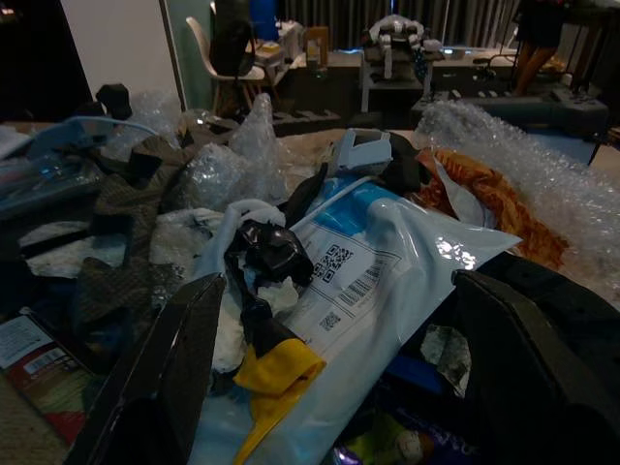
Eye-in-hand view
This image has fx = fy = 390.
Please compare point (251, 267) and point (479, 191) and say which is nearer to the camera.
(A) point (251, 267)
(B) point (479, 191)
A
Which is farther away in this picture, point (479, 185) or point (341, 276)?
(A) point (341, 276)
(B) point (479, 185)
B
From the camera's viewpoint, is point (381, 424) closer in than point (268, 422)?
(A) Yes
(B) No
B
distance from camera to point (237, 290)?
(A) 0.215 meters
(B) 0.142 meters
A
